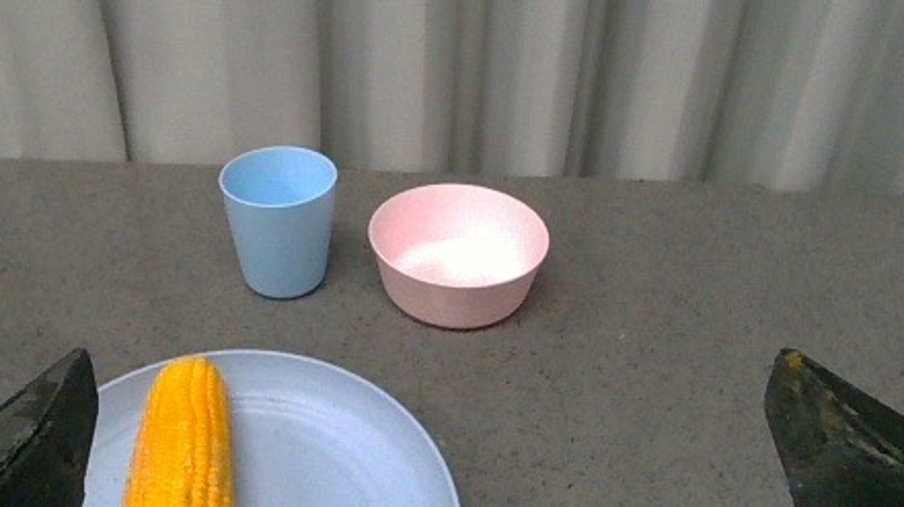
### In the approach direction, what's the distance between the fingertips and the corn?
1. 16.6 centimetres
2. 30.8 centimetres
1

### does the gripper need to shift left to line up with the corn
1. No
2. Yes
2

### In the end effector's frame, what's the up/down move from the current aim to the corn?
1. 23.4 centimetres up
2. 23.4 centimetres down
2

